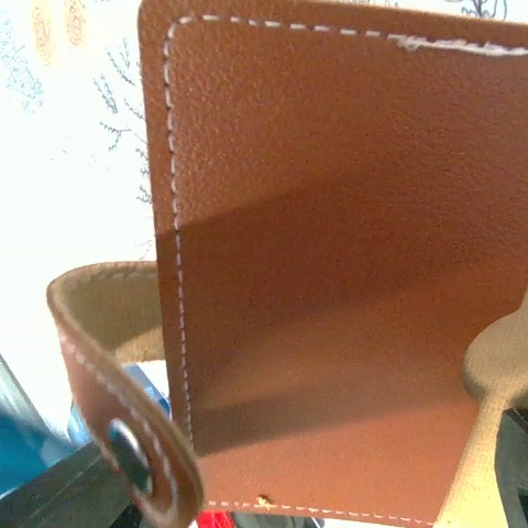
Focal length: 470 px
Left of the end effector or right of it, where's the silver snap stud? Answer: left
